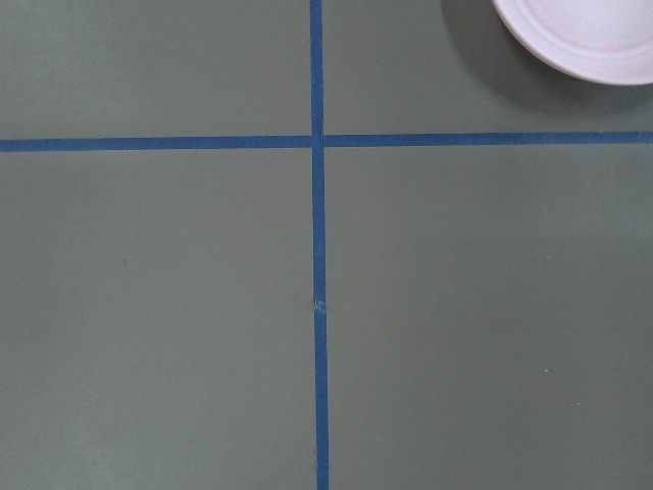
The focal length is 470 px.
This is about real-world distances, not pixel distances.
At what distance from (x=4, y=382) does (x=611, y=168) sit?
53.0 centimetres

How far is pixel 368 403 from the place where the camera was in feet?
1.280

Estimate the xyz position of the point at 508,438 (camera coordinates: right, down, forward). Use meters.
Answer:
(0.150, 0.157, 0.391)

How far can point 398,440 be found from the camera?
0.391 meters

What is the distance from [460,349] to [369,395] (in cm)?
8.4

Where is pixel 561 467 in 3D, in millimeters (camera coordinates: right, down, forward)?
(194, 182, 392)

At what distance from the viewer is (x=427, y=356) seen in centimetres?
39.1

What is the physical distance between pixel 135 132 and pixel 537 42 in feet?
1.066

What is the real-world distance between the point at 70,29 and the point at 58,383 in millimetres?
291

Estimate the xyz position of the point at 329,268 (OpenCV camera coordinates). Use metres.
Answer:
(0.002, 0.017, 0.390)

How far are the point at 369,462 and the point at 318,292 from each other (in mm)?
146

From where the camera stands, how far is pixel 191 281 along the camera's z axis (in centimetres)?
38.9

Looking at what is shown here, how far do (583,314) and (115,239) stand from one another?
0.389 meters

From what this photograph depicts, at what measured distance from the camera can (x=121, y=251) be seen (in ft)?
1.275

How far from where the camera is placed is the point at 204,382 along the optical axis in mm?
389

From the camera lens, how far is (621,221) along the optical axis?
39.1cm

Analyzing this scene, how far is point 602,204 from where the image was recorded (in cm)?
39.1

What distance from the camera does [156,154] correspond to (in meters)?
0.389
